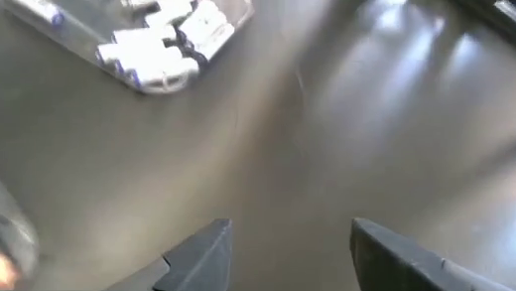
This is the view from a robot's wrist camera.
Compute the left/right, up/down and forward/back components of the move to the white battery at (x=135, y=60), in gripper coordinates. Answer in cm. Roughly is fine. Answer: left: 9, up: 6 and forward: 13
